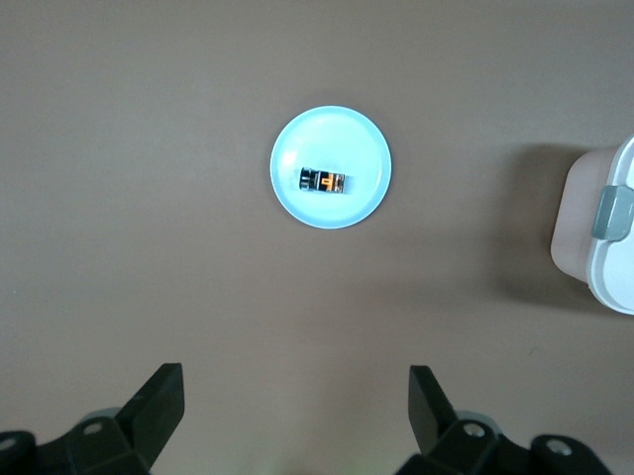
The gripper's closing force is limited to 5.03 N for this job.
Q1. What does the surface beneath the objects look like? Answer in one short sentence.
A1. It is a plain, smooth grey-brown surface with soft shadows.

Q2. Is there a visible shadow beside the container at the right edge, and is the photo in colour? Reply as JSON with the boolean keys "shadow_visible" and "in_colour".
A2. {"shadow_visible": true, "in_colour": true}

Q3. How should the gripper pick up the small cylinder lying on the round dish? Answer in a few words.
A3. Grip gently across its sides

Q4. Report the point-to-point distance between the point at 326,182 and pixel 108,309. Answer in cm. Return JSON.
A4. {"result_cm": 42.7}

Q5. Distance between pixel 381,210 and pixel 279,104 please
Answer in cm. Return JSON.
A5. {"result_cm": 23.0}

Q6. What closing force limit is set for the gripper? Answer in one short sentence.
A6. The closing force limit is 5.03 N.

